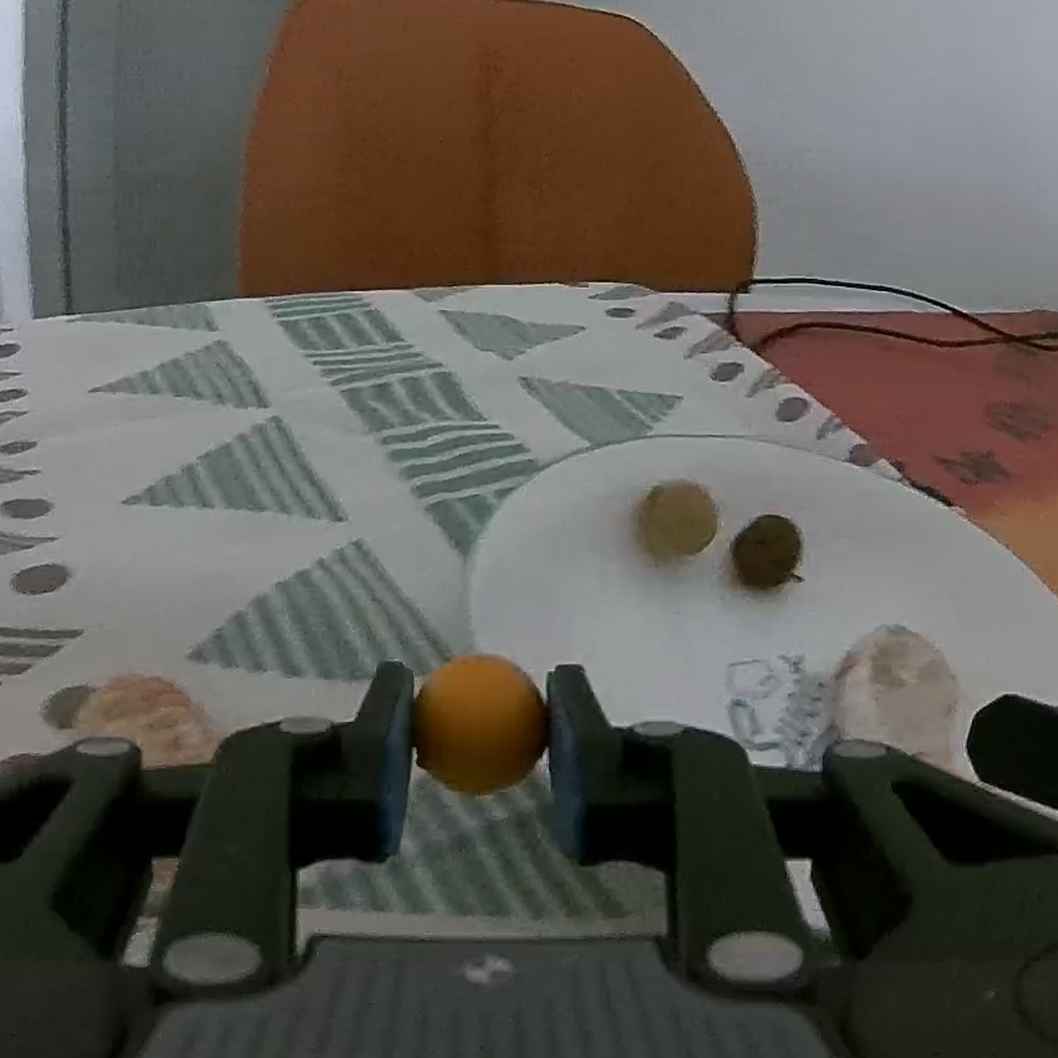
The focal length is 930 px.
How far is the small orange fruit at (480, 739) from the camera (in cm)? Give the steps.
Physical span ≈ 2.1 cm
Endpoints: (480, 655), (480, 795)
Span in the image = 795 − 655 = 140 px
Depth = focal length × physical span / span in the image = 930 × 2.1 / 140 = 13.9 cm
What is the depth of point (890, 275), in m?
0.97
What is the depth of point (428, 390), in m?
0.41
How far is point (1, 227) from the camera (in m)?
1.43
